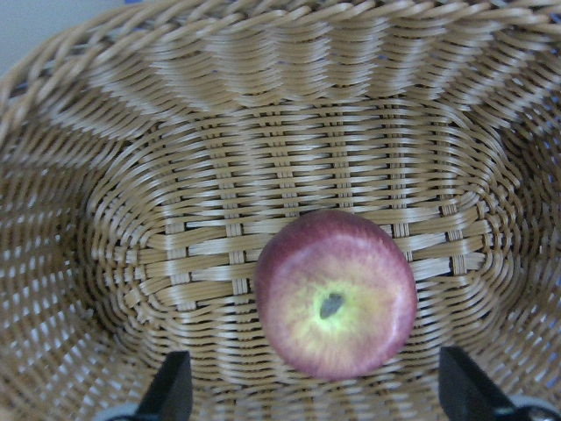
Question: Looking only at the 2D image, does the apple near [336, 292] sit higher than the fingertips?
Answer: Yes.

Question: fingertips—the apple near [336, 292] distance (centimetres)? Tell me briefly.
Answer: The Euclidean distance from the gripper fingertips to the apple near [336, 292] is 2.8 centimeters.

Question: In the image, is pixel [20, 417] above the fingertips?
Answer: No.

